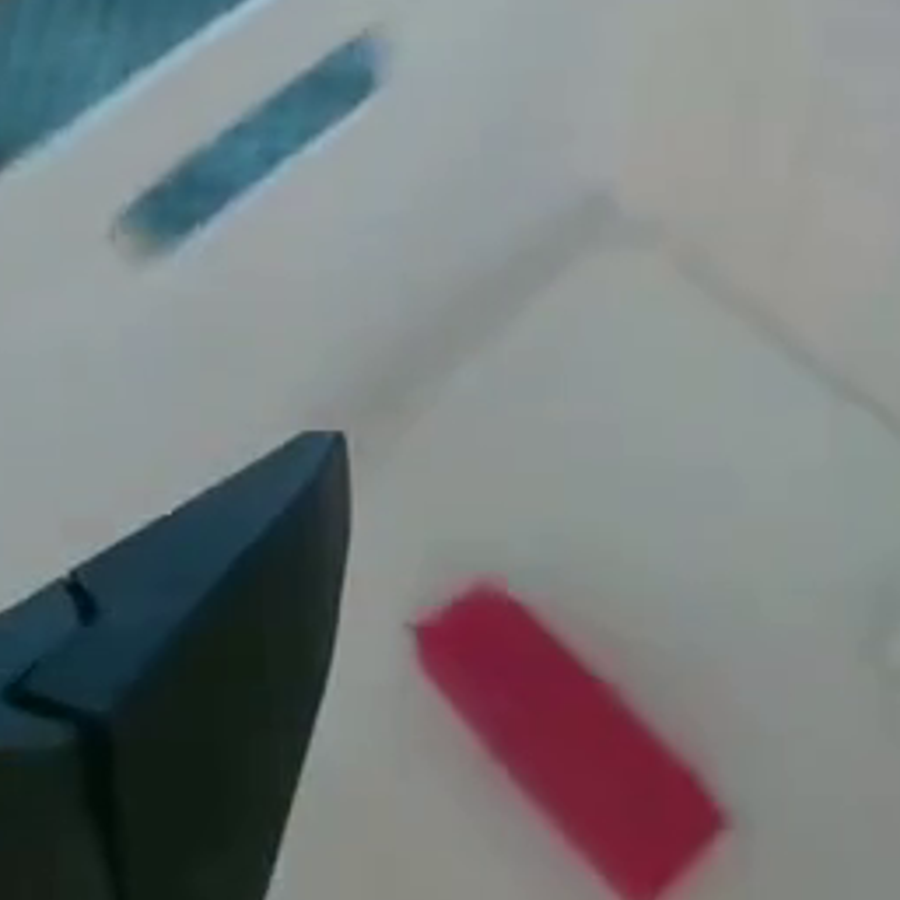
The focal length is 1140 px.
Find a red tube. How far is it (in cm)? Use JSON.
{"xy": [565, 733], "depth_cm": 36.5}
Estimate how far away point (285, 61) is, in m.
0.274
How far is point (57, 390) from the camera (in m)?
0.279
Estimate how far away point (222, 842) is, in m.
0.075
